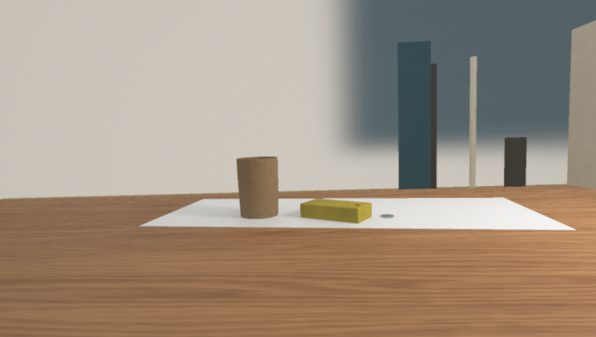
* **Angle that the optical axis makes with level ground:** 5 deg
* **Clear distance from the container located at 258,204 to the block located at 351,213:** 4.2 cm
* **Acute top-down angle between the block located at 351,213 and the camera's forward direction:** 57 deg
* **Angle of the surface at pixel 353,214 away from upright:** 0 deg
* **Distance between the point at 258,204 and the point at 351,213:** 14.6 cm
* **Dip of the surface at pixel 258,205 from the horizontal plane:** 88 deg
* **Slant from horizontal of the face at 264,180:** 89 deg
